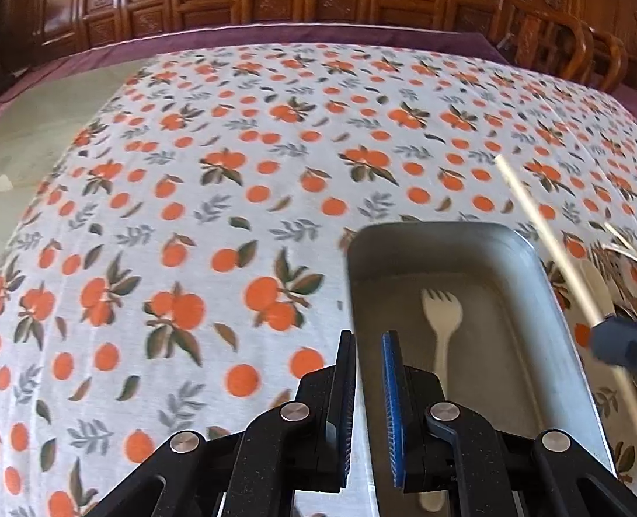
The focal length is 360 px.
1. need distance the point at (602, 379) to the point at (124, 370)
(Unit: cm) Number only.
33.7
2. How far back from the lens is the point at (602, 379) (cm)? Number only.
19.1
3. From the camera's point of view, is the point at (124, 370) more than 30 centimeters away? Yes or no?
No.
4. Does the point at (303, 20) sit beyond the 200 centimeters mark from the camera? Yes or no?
No.
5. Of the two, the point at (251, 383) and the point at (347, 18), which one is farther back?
point at (347, 18)
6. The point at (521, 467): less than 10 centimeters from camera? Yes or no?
Yes.
